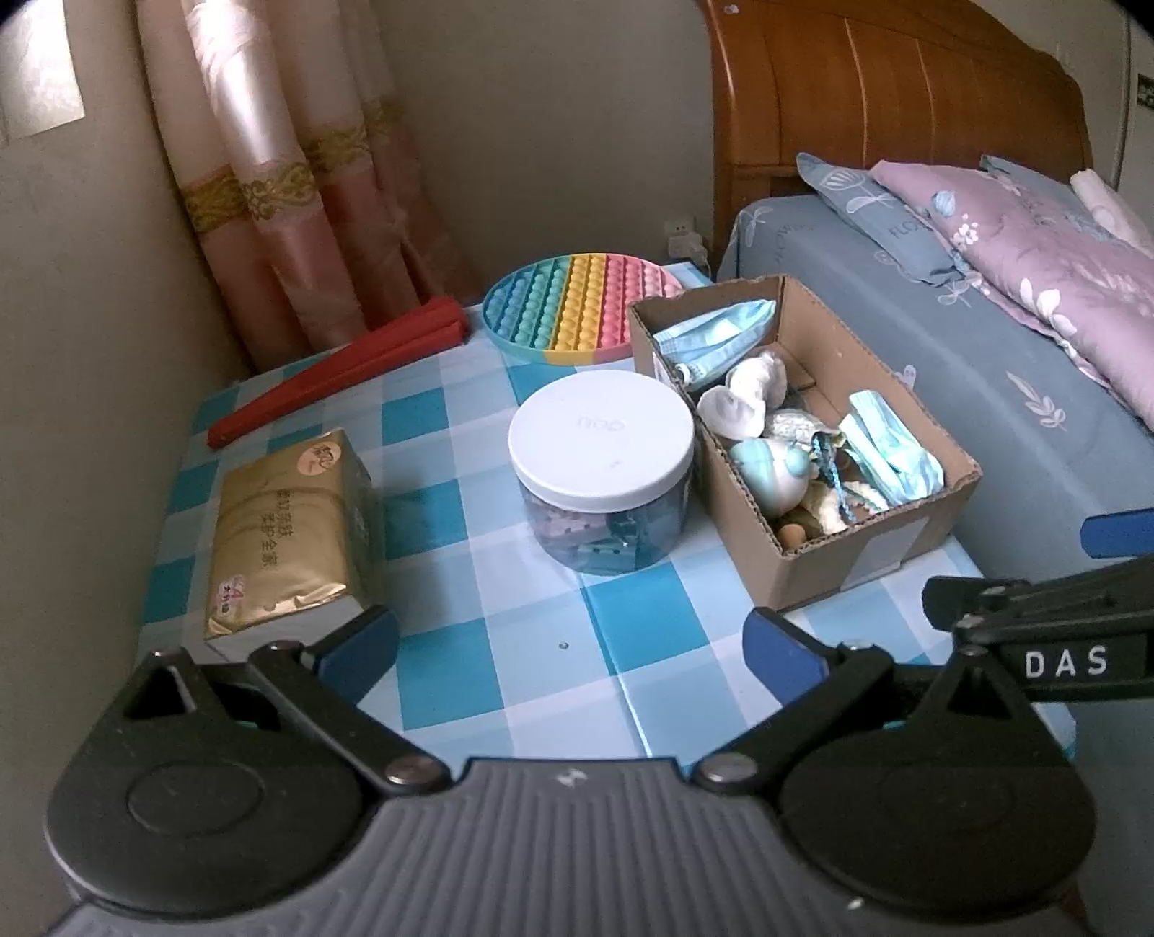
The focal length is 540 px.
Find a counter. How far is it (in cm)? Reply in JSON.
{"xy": [461, 671], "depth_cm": 26.6}
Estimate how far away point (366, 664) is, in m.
0.112
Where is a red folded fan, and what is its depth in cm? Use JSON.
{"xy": [338, 375], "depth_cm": 44.7}
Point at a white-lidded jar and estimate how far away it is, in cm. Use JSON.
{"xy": [602, 473], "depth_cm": 25.7}
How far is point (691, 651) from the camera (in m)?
0.260
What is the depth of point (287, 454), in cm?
30.7
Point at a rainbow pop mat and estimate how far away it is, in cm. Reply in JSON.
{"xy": [569, 307], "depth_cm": 48.3}
